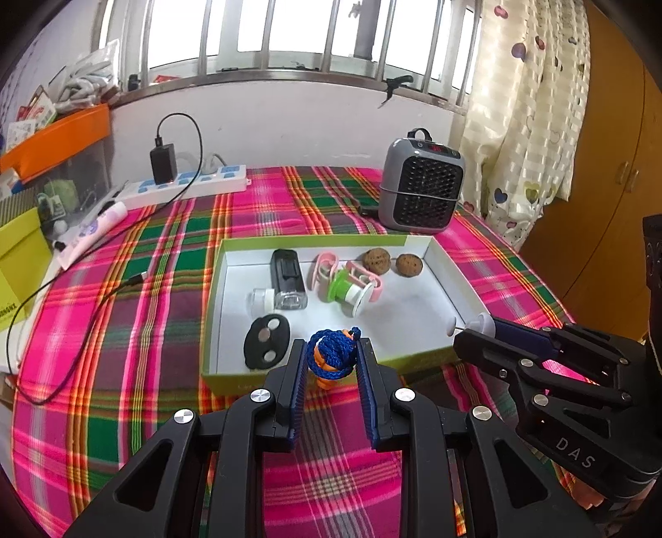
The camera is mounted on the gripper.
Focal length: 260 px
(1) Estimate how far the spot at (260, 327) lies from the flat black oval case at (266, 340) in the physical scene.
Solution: 19 millimeters
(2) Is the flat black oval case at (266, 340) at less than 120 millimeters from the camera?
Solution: no
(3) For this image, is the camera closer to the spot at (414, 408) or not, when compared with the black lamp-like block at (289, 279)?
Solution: yes
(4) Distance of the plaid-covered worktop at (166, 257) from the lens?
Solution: 256 millimeters
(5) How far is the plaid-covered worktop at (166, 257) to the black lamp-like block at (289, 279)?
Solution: 164 millimeters
